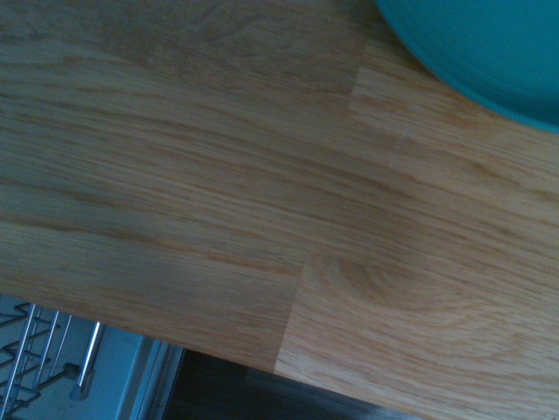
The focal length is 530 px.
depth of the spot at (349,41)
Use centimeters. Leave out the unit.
20.9

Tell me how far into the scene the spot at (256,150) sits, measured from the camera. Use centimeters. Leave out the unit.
20.8

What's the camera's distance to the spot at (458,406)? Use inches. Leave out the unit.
8.0

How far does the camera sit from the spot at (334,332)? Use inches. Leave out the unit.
8.1

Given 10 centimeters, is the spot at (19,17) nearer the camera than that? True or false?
False

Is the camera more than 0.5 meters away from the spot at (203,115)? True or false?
False

